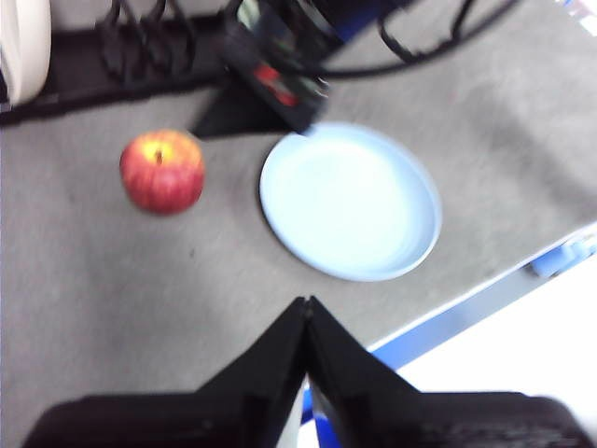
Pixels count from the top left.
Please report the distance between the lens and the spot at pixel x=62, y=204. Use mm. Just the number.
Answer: 395
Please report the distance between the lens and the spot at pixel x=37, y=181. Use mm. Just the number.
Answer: 400
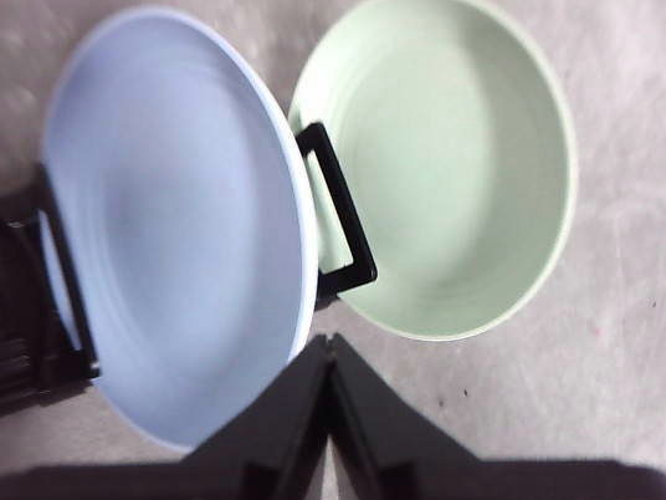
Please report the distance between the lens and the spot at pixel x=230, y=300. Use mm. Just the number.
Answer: 262
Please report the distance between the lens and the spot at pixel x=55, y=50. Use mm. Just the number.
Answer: 360
